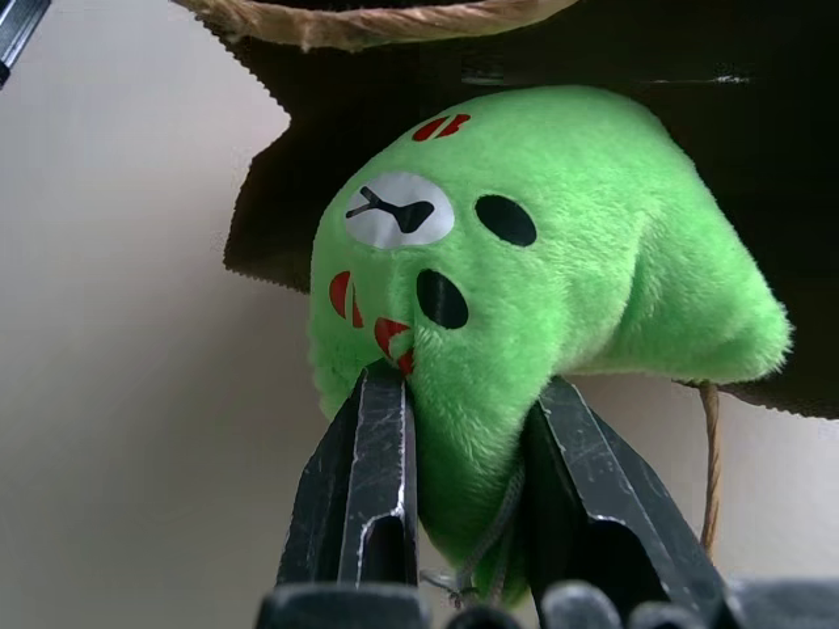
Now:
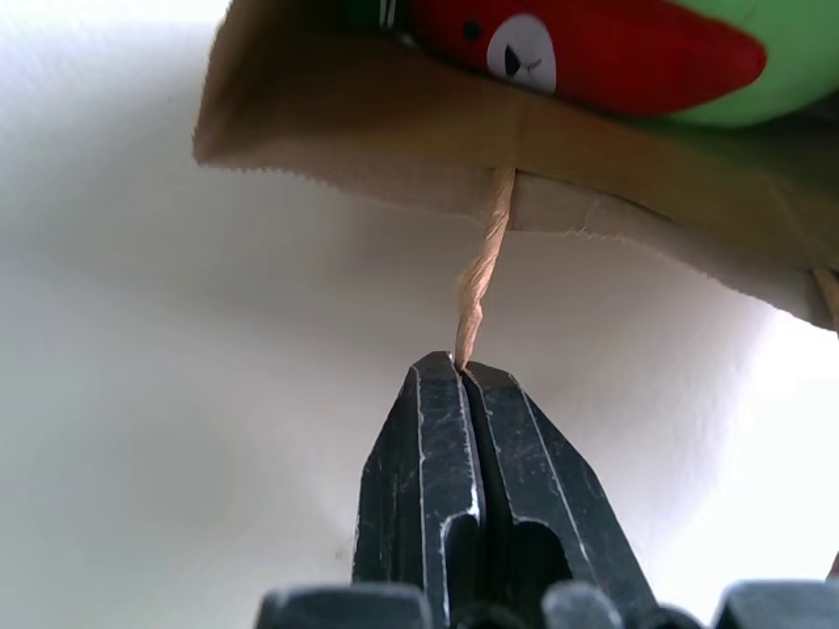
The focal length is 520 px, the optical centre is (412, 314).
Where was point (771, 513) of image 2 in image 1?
[762, 503]
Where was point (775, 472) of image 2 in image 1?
[763, 468]
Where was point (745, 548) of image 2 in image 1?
[741, 535]
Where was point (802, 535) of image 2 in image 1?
[791, 517]
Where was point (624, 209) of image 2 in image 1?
hidden
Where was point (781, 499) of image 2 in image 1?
[770, 490]
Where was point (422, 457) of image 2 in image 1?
on the gripper
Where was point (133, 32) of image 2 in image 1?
[221, 212]
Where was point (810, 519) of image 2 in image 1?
[797, 503]
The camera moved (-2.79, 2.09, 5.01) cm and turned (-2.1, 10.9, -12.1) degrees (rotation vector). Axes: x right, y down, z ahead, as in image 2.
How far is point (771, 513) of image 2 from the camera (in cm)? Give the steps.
Match in image 1: (762, 503)
Lens distortion: small
Corrected for the turn = (762, 503) rotated by (2.1, -10.9, 12.1) degrees = (592, 518)
Shift in x = 592 - 771 = -179 px
Pixels from centre = 592 - 412 = 180 px
Depth = (focal length * move right - pixels from centre * move ahead) / shift = (520 * (-2.79) - 180 * 5.01) / (-179) = (-1450.8 - 901.8) / (-179) = -2352.6 / (-179) = 13.1 cm
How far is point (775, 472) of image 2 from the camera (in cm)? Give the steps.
Match in image 1: (763, 468)
Lens distortion: small
Corrected for the turn = (763, 468) rotated by (2.1, -10.9, 12.1) degrees = (599, 487)
Shift in x = 599 - 775 = -176 px
Pixels from centre = 599 - 412 = 187 px
Depth = (focal length * move right - pixels from centre * move ahead) / shift = (520 * (-2.79) - 187 * 5.01) / (-176) = (-1450.8 - 936.87) / (-176) = -2387.67 / (-176) = 13.6 cm
